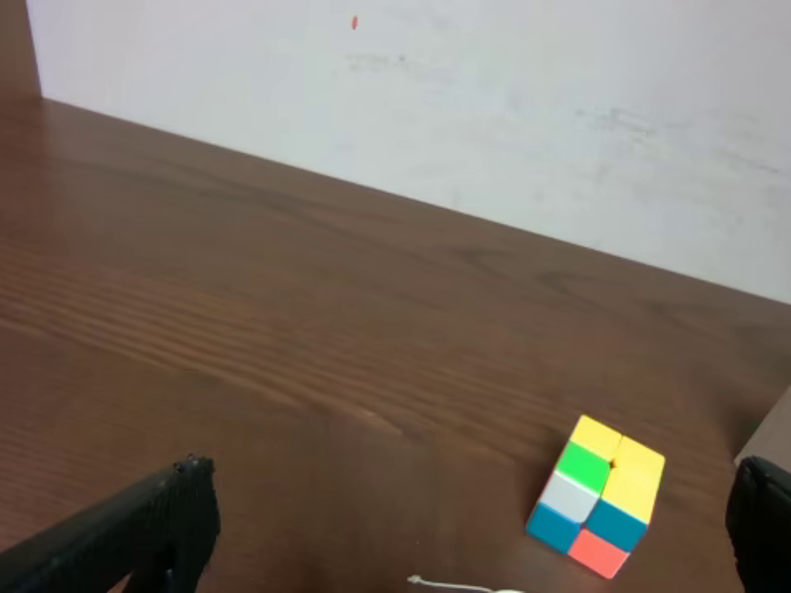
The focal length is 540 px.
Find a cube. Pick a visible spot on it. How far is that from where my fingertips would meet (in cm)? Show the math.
Where the fingertips would meet: pixel (460, 487), depth ≈ 9.5 cm
Cube: pixel (590, 516), depth ≈ 26.0 cm
Ahead = object depth - fingertip depth = 26.0 - 9.5 = 16.5 cm
Right of the fingertips ≈ 6.2 cm
Down from the fingertips ≈ 7.3 cm
Straight-line distance = √(ahead² + right² + down²) = √(16.5² + 6.2² + 7.3²) = 19.1 cm
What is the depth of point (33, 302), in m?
0.342
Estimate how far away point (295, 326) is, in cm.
38.4
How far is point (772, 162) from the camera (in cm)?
54.7
